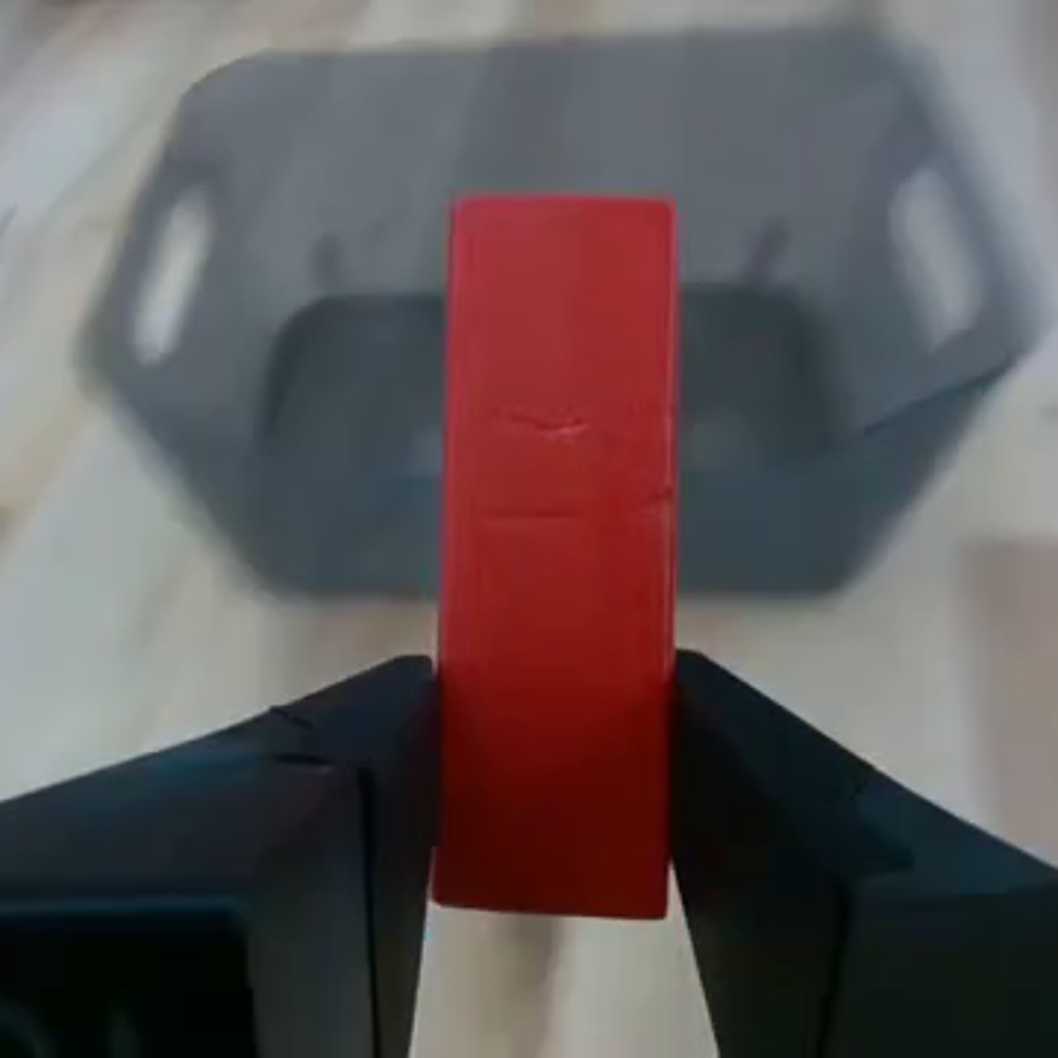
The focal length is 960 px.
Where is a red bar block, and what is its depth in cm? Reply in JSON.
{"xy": [562, 274], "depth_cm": 10.1}
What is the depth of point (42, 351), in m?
0.33
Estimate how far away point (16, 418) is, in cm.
31.1
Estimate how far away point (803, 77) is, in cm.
25.4
